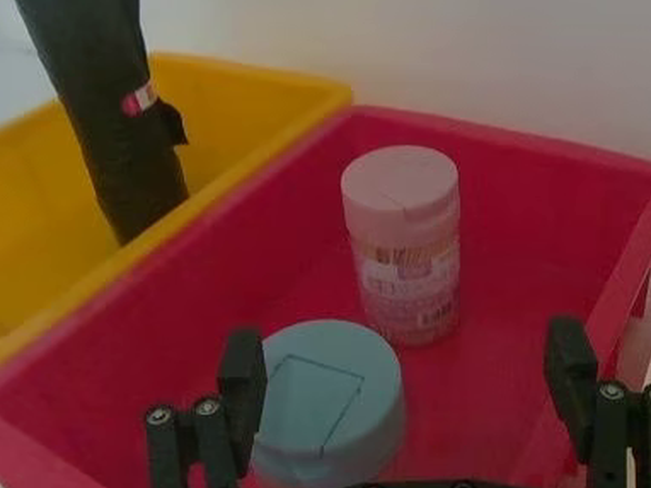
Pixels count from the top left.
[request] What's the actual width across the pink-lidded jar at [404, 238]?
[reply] 4.5 cm wide.
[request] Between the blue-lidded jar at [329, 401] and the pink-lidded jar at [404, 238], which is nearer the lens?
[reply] The blue-lidded jar is closer to the camera.
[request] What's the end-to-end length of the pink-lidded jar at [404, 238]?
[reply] 8.9 cm, roughly.
